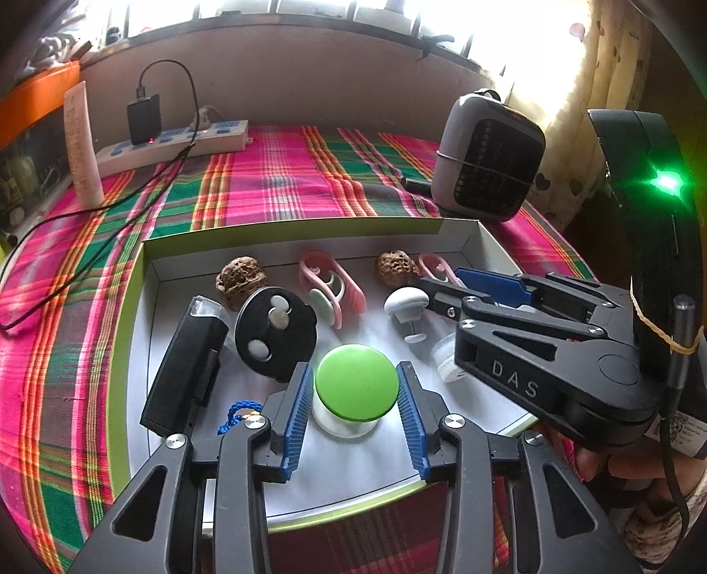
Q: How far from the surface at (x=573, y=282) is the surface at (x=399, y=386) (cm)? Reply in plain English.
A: The distance is about 12.6 centimeters.
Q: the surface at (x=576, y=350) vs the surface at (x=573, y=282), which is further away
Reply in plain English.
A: Probably the surface at (x=573, y=282).
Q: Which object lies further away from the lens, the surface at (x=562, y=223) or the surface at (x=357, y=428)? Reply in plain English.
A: Probably the surface at (x=562, y=223).
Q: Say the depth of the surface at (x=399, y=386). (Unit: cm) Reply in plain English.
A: 10.2 centimeters, roughly.
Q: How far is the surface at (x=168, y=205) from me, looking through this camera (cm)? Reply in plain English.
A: It's 19.6 centimeters away.
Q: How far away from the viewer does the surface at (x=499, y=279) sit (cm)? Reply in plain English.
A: The surface at (x=499, y=279) sits about 15.0 centimeters away.
